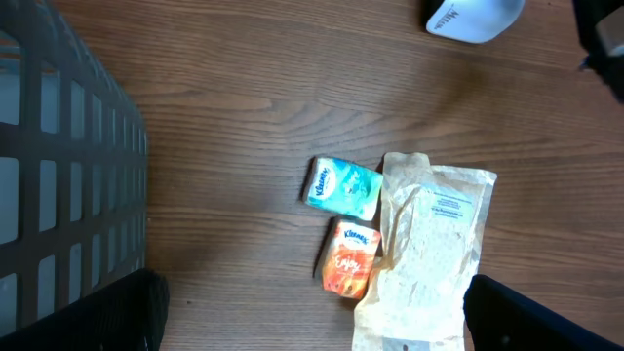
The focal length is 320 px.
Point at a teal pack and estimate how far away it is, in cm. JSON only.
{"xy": [343, 186], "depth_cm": 32.8}
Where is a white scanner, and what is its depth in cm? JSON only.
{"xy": [474, 16], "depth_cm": 33.6}
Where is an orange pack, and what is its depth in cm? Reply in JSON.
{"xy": [353, 258], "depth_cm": 33.3}
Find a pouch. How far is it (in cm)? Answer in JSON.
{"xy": [424, 258], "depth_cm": 33.8}
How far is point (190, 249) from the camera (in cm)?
32.5
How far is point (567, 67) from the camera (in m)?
0.42
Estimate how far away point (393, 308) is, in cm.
33.6
